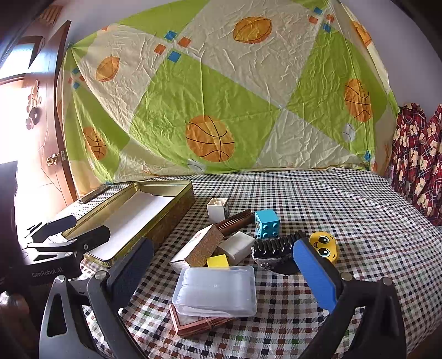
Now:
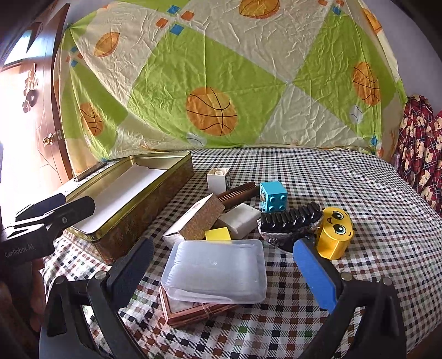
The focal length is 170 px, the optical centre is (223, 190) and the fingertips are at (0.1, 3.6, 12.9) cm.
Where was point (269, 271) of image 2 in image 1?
[261, 291]
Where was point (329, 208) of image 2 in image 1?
[318, 232]
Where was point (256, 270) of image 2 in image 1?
[249, 290]
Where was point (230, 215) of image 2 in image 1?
[228, 243]
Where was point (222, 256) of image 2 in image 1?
[221, 279]
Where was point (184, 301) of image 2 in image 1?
[191, 316]
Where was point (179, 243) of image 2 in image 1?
[185, 269]
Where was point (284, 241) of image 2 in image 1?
[274, 265]
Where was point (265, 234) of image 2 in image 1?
[258, 260]
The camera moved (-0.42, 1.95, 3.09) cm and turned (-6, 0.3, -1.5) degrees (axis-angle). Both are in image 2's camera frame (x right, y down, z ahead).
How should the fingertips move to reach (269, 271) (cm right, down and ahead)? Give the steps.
In image 1: (261, 291)
Lens distortion: too large to triangulate
Depth ≈ 15.2 cm
Right of the camera ≈ 4.6 cm
Down from the camera ≈ 8.2 cm
Offset = (right, down, depth) − fingertips = (4.6, 8.2, 15.2) − (0.1, 3.6, 12.9) = (4.5, 4.6, 2.3) cm
Would closing now pinch that exact spot? no
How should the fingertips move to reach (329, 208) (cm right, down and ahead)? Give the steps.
In image 1: (318, 232)
Lens distortion: too large to triangulate
Depth ≈ 18.2 cm
Right of the camera ≈ 13.4 cm
Down from the camera ≈ 2.3 cm
Offset = (right, down, depth) − fingertips = (13.4, 2.3, 18.2) − (0.1, 3.6, 12.9) = (13.3, -1.3, 5.3) cm
Would closing now pinch that exact spot? no
